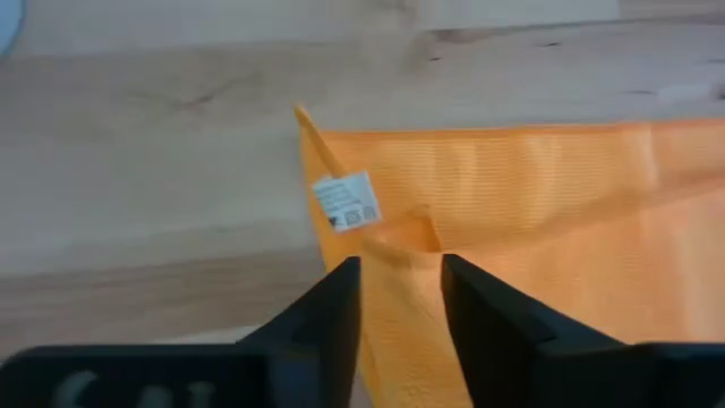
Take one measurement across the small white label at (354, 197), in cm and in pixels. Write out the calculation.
Actual span ≈ 2.3 cm
Edge pixels: (321, 208), (373, 192)
Span in the image = sqrt((373 - 321)^2 + (208 - 192)^2) = 54 px
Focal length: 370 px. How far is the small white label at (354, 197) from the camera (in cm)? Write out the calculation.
Depth = focal length * actual span / span in the image = 370 * 2.3 / 54 = 15.8 cm
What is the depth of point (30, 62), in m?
0.163
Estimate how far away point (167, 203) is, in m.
0.157
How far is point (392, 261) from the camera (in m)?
0.152
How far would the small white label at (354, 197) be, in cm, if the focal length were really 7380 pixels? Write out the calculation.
Depth = focal length * actual span / span in the image = 7380 * 2.3 / 54 = 314.3 cm
